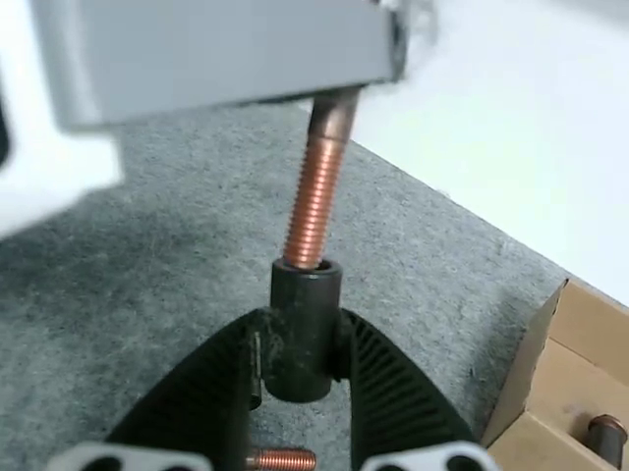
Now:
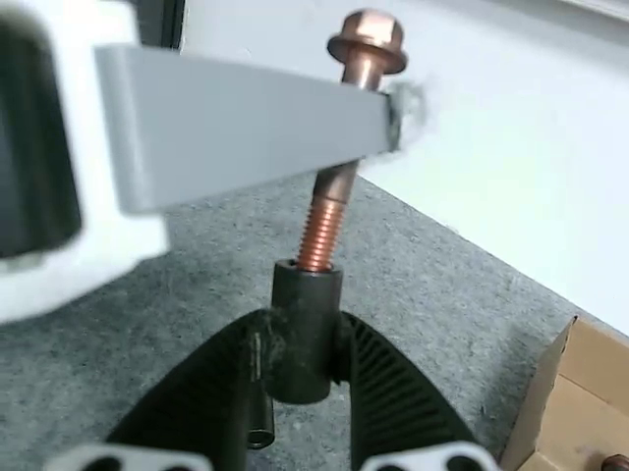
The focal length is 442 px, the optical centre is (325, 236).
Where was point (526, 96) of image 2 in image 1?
[523, 53]
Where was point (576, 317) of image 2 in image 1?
[567, 280]
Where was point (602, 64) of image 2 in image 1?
[603, 19]
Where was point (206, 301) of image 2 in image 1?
[191, 264]
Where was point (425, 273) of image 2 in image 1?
[415, 237]
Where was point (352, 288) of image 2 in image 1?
[341, 251]
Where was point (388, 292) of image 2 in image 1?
[378, 256]
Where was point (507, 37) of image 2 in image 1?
out of view
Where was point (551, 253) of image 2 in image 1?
[543, 217]
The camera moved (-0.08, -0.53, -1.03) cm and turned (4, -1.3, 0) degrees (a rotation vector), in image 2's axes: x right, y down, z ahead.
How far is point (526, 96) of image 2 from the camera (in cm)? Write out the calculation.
Match in image 1: (523, 53)
Lens distortion: small
Without the rotation = (523, 53) rotated by (-4, 1.3, 0) degrees = (530, 87)
Shift in y = 87 - 96 = -9 px, too small to triangulate
Estimated depth ≈ 41.8 cm
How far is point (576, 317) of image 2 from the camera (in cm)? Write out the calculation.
Match in image 1: (567, 280)
Lens distortion: small
Without the rotation = (567, 280) rotated by (-4, 1.3, 0) degrees = (583, 312)
Shift in x = 583 - 576 = 7 px, too small to triangulate
Estimated depth ≈ 32.0 cm
